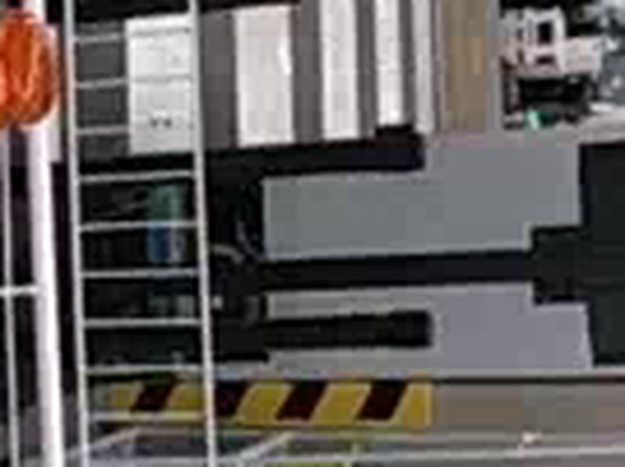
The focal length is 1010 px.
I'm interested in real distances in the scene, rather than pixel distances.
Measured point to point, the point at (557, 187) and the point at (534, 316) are 29 centimetres apart.
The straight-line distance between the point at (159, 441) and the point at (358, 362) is 48 centimetres.
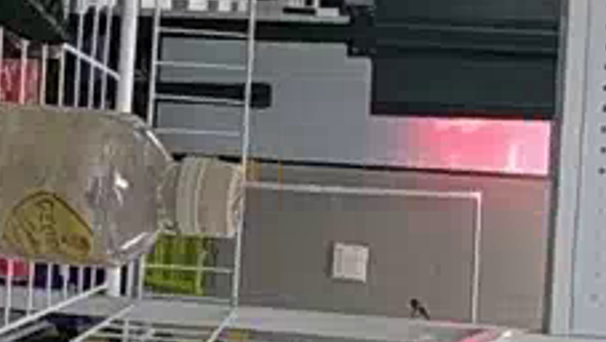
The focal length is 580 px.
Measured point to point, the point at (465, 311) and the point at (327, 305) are 49 centimetres apart.
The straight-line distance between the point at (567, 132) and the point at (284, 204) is 168 centimetres.
